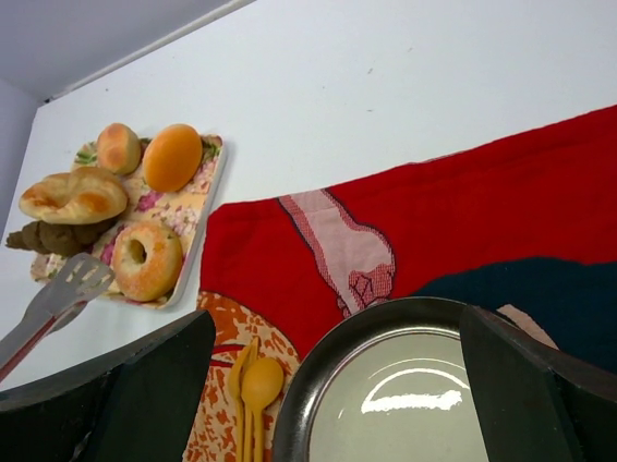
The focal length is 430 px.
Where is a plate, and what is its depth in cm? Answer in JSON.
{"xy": [378, 444], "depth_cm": 31.2}
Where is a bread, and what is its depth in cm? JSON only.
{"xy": [172, 153], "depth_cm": 48.3}
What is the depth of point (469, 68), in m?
0.391
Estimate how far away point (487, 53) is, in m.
0.386
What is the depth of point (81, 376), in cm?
8.9
